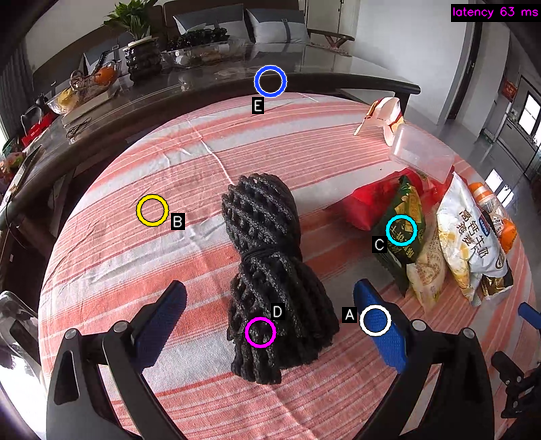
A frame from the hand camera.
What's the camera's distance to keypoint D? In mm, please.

approx. 76 mm

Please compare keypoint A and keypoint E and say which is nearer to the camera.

keypoint A

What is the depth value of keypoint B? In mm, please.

approx. 161 mm

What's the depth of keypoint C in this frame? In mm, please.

approx. 126 mm

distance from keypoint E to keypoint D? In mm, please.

approx. 386 mm

